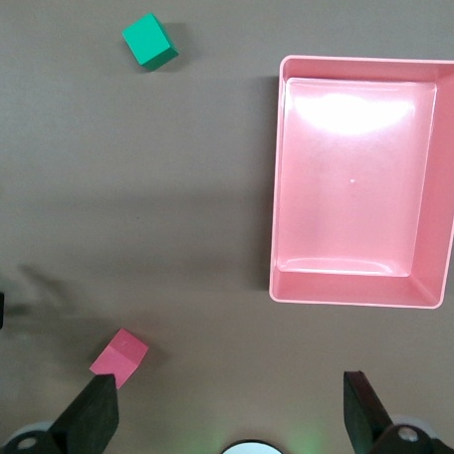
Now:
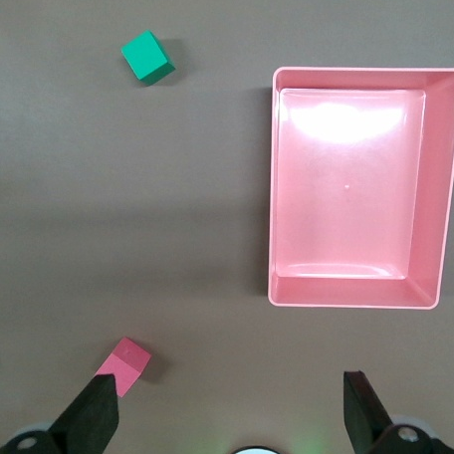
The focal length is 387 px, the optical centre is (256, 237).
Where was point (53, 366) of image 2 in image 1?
[49, 356]
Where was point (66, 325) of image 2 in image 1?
[62, 315]
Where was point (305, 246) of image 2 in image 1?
[307, 241]
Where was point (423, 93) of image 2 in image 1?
[434, 86]
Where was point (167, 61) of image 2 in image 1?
[170, 46]
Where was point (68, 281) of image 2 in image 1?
[65, 270]
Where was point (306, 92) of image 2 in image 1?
[313, 82]
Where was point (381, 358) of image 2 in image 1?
[381, 356]
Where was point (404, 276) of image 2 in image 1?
[408, 273]
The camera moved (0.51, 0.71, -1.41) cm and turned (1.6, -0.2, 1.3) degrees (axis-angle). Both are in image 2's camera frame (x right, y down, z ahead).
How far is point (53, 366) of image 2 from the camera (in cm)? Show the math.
Match in image 1: (49, 356)
Lens distortion: small
With the camera's turn undone = (49, 356) rotated by (-1.6, 0.2, -1.3) degrees = (52, 372)
Disparity in y = 372 - 366 = 6 px, too small to triangulate
Depth by eye: about 70.9 cm
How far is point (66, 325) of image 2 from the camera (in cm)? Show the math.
Match in image 1: (62, 315)
Lens distortion: small
With the camera's turn undone = (62, 315) rotated by (-1.6, 0.2, -1.3) degrees = (64, 331)
Disparity in y = 331 - 325 = 6 px, too small to triangulate
Depth by eye: about 68.9 cm
